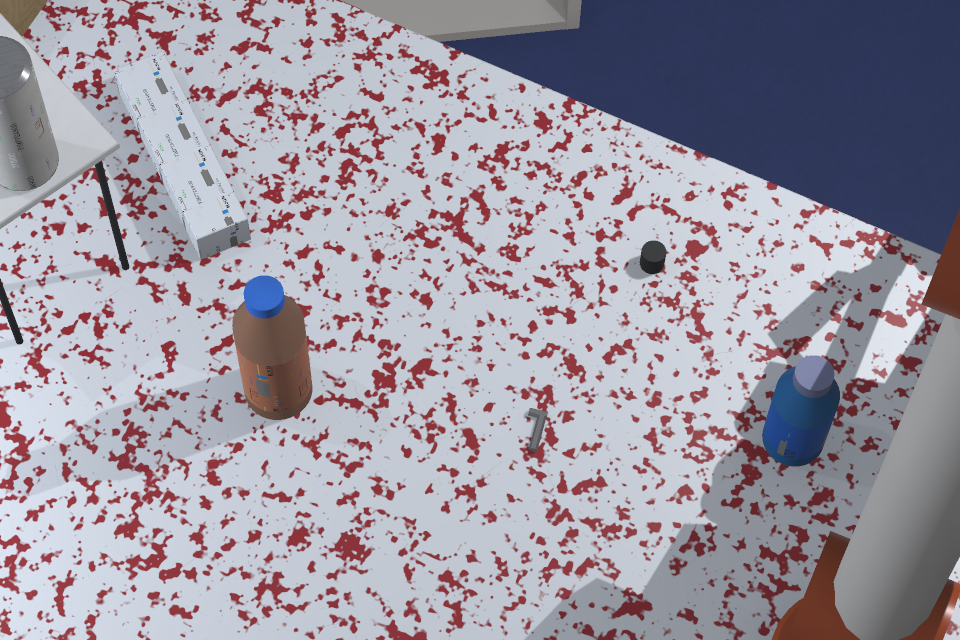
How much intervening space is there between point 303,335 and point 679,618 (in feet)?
1.20

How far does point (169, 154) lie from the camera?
1.90m

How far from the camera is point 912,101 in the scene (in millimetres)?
2930

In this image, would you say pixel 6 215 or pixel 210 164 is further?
pixel 210 164

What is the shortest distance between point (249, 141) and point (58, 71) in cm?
18.4

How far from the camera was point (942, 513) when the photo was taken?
1.41 m

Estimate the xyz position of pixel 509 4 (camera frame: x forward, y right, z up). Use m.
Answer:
(2.970, 0.039, 0.413)

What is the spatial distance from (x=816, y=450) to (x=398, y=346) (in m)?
0.35

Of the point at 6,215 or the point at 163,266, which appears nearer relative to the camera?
the point at 6,215

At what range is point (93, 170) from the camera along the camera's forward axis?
6.353ft

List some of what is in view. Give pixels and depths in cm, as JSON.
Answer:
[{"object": "box", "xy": [182, 155], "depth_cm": 190.2}, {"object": "bottle", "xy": [272, 350], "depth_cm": 172.5}]

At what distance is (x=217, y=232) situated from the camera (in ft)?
6.14

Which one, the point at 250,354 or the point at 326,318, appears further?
the point at 326,318

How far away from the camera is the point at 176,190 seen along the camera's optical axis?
6.189ft

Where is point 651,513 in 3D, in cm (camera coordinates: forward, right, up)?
(179.9, 13.6, -15.4)

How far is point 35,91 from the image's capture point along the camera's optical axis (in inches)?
63.21

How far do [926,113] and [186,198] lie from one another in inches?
52.49

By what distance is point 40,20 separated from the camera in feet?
6.58
